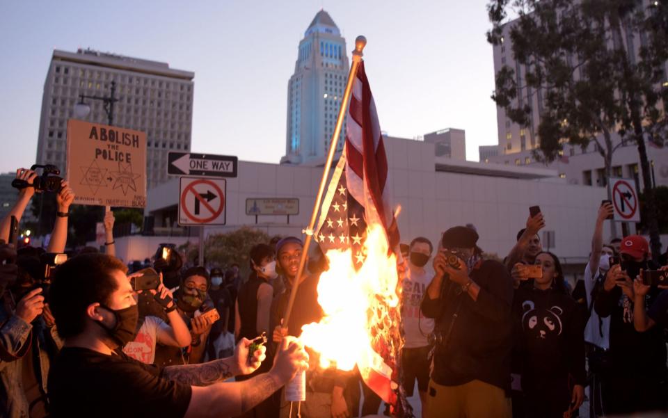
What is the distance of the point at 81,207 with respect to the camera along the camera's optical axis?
7144 cm

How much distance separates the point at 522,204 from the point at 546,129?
26.3m

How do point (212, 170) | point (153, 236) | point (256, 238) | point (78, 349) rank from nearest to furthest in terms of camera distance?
point (78, 349) < point (212, 170) < point (256, 238) < point (153, 236)

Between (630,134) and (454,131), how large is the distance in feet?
178

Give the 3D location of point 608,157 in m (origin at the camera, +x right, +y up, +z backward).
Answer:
(12.72, 2.39, -23.78)

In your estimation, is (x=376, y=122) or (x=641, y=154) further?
(x=641, y=154)

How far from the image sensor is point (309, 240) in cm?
349

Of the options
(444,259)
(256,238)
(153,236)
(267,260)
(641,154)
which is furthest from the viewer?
(153,236)

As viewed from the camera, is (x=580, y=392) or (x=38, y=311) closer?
(x=38, y=311)

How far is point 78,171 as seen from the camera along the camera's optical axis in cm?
569

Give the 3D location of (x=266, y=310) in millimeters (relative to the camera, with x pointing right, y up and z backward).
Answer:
(-706, -1058, -5344)

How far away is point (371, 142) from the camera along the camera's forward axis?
12.7 ft

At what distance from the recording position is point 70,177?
5.61 m

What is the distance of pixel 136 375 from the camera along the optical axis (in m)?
2.24

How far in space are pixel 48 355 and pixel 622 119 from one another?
27120mm

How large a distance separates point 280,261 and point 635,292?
3092 mm

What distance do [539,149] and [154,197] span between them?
4044cm

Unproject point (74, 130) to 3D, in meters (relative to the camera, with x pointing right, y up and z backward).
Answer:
(-2.89, 0.88, -5.72)

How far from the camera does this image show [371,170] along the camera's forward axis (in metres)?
3.78

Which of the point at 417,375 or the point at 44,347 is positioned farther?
the point at 417,375

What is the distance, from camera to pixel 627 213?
26.8 ft

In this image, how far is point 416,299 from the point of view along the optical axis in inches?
254

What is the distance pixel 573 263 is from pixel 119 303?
58115 mm
